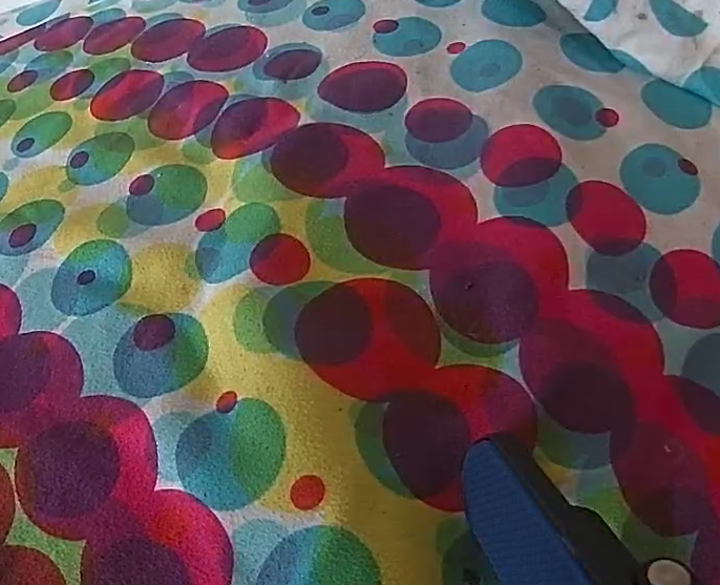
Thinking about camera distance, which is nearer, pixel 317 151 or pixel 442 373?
pixel 442 373

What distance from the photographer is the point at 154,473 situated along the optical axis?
130mm

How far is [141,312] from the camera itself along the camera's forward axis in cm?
15.6

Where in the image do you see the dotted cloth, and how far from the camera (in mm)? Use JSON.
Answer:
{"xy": [295, 276], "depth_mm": 156}

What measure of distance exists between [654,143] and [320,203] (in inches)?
3.96

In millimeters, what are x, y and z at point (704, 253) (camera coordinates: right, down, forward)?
(90, -8, 150)

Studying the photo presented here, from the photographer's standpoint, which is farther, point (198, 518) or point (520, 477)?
point (198, 518)

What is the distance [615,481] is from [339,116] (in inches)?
5.07

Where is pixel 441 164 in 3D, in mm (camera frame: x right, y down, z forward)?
(23, -34, 175)

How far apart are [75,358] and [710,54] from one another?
21.1 cm

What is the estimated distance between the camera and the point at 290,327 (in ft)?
0.48

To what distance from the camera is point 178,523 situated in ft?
0.40

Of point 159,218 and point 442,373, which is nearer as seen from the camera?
point 442,373

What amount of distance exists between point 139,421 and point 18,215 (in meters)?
0.09

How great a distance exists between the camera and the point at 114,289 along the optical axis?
0.16 m

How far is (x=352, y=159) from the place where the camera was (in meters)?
0.18

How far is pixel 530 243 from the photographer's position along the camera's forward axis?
0.16m

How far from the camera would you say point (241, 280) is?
6.17 inches
